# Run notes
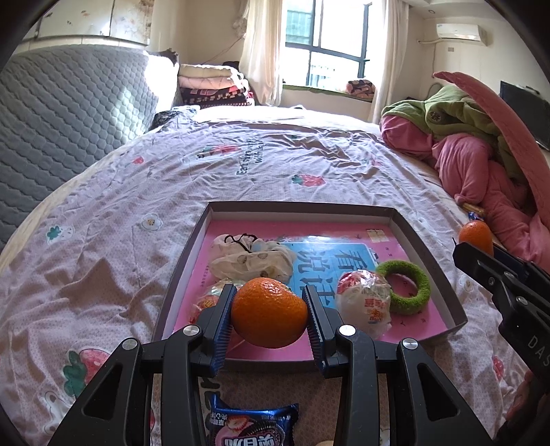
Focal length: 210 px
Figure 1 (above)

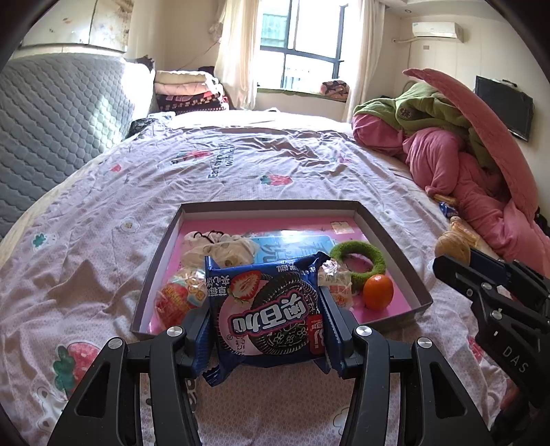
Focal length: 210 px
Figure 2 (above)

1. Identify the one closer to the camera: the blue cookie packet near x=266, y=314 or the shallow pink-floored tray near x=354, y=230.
blue cookie packet
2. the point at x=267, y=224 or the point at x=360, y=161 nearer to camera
point at x=267, y=224
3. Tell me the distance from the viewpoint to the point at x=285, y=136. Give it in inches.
29.5
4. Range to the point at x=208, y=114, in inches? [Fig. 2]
48.2
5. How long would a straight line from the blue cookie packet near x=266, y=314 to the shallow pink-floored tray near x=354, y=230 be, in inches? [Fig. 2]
10.8
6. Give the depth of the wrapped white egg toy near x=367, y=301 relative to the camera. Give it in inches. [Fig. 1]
6.0
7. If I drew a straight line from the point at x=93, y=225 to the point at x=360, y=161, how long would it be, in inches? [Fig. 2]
28.7
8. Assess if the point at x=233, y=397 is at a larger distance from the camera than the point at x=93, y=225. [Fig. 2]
Nope.
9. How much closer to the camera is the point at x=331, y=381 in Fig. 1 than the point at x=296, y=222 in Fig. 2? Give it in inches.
7.6
